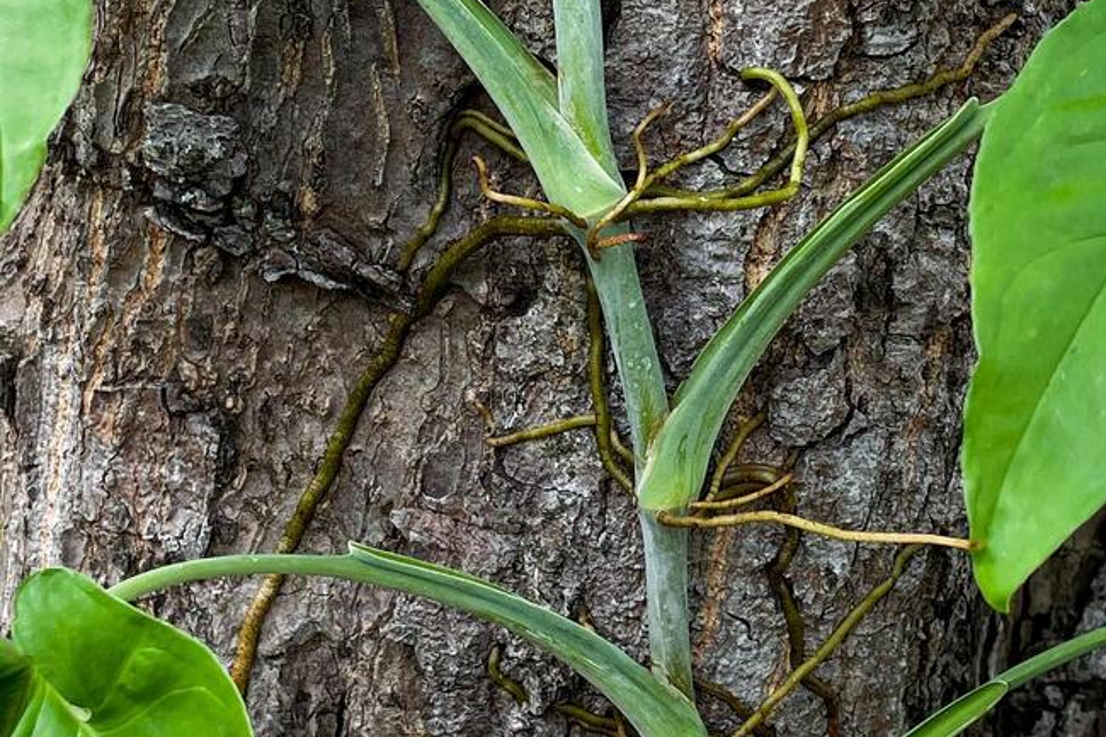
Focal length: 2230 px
A grasp on the brown aerial root at (x=388, y=359) requires a jaw opening of about 0.4cm.
